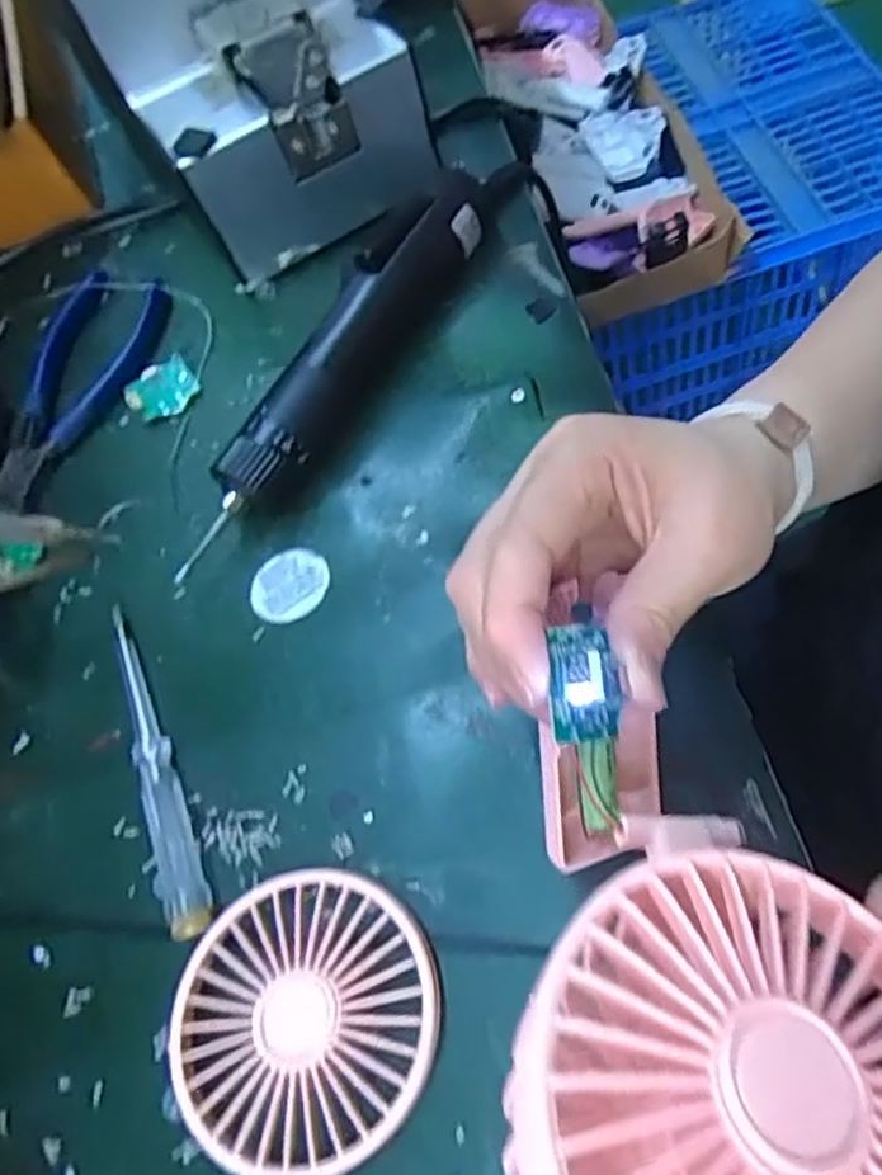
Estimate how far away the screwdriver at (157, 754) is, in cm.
31.1
